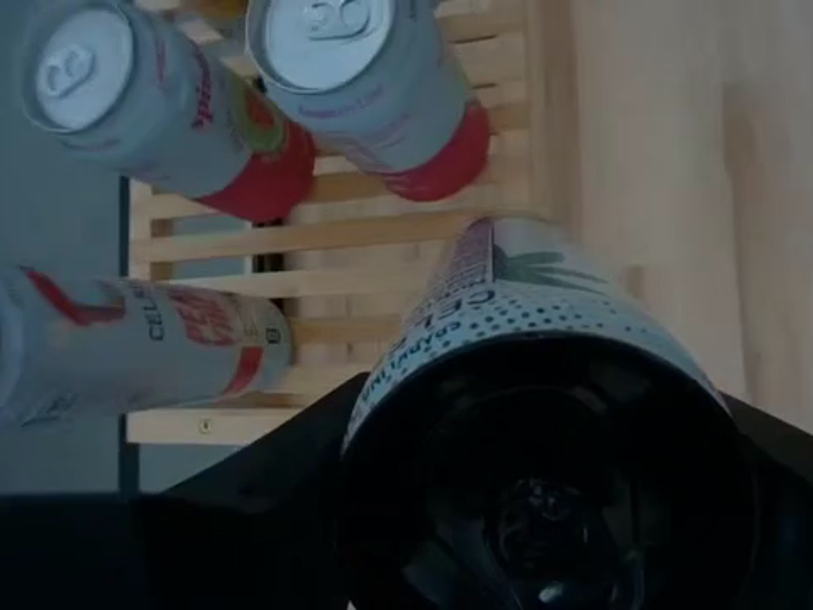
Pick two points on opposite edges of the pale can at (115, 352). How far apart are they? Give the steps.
Actual span ~ 5.2 cm
Edge pixels: (115, 278), (115, 414)
Span in the image = 414 - 278 = 136 px
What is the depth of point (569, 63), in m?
0.455
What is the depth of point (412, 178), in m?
0.251
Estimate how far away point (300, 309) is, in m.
0.309
